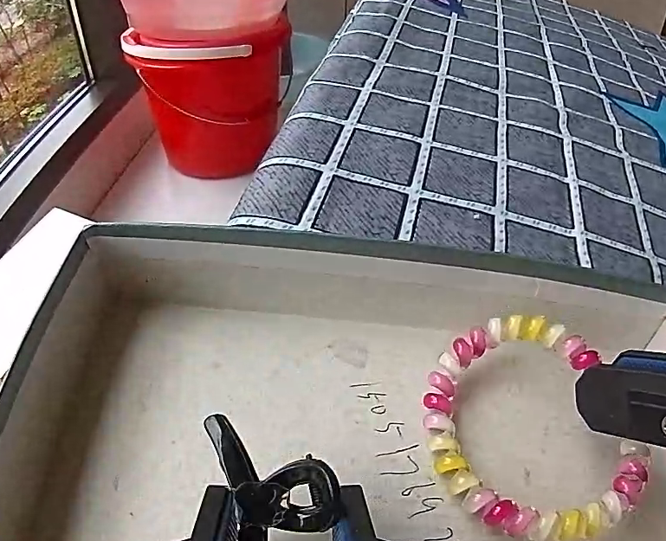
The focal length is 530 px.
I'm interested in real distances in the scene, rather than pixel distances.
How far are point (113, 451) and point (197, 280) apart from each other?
0.064 metres

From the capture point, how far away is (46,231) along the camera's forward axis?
2.440 feet

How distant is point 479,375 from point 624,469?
0.057 m

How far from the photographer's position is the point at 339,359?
0.556ft

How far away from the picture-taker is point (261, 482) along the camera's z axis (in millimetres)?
113

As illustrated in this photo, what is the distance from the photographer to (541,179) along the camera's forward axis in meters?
0.255

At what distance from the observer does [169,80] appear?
36.60 inches

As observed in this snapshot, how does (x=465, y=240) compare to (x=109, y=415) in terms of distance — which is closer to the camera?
(x=109, y=415)

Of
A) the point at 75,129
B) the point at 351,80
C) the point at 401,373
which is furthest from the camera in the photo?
the point at 75,129

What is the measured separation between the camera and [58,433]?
0.135m

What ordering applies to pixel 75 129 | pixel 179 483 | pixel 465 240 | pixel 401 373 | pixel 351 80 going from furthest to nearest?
pixel 75 129 > pixel 351 80 > pixel 465 240 > pixel 401 373 > pixel 179 483

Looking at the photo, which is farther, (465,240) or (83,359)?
(465,240)

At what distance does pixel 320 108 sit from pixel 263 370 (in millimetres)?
167

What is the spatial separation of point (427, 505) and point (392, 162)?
0.538 ft

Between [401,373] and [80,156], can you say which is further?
[80,156]

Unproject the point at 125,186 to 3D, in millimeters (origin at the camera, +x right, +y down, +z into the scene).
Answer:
(-460, -202, 1133)

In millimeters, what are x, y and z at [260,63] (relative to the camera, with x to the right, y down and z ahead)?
(-131, -405, 976)

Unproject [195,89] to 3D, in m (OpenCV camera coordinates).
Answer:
(-0.249, -0.348, 0.945)

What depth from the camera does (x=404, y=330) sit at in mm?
179

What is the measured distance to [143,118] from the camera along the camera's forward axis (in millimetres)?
1201

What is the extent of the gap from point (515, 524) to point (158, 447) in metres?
0.105

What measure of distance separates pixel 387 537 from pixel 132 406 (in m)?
0.087

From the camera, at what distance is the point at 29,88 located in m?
0.890
